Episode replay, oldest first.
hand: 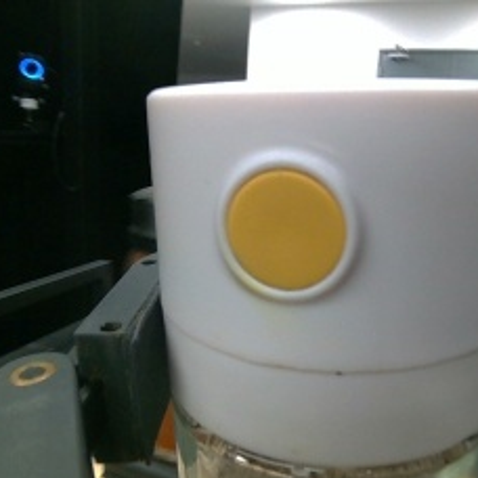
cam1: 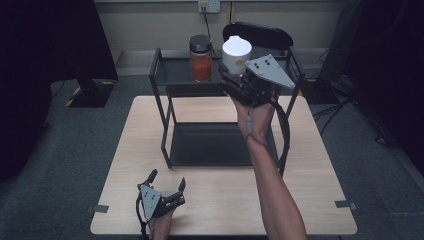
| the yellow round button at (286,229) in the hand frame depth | 59 mm |
